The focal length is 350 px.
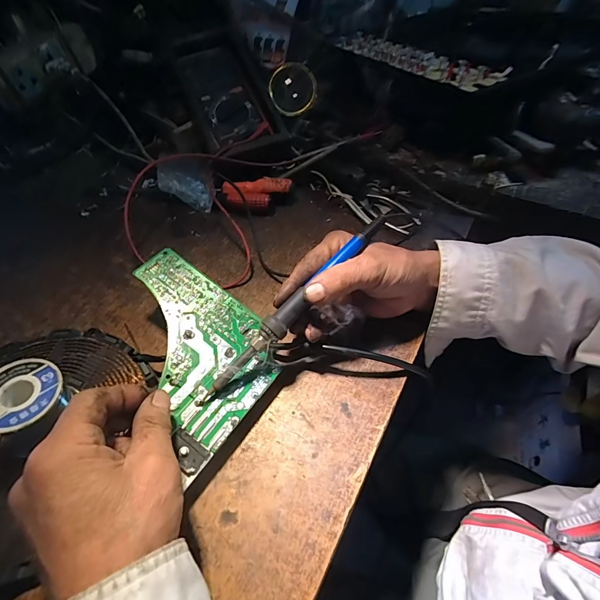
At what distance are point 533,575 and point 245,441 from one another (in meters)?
0.32

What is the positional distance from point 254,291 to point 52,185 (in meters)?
0.34

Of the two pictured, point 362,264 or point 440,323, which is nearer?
point 362,264

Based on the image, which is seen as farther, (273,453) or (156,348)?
(156,348)

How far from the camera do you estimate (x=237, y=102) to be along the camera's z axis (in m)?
0.50

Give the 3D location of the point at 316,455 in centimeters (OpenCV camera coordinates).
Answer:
(1.3, 12.5, 28.1)

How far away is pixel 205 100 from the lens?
49.5 centimetres

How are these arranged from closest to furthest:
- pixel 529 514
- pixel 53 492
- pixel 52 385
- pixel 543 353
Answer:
pixel 53 492 → pixel 52 385 → pixel 543 353 → pixel 529 514

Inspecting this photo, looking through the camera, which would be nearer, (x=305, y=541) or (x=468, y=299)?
(x=305, y=541)

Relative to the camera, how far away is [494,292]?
326 mm

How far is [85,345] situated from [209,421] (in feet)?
0.47

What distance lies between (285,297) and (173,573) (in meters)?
0.19

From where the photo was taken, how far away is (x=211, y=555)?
0.24 m

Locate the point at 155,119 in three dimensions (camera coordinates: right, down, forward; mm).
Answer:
(-227, -283, 551)

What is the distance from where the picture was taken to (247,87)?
51.4 centimetres

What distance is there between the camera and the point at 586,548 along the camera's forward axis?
26.1 cm

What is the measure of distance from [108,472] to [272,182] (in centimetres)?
37.0

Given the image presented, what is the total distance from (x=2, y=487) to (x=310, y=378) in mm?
240

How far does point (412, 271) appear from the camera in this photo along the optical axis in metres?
0.31

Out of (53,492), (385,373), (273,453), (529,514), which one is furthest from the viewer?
(529,514)

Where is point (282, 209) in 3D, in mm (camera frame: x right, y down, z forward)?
(-24, -121, 471)

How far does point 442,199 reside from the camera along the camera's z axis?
18.56 inches

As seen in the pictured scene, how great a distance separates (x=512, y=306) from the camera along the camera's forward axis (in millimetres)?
330
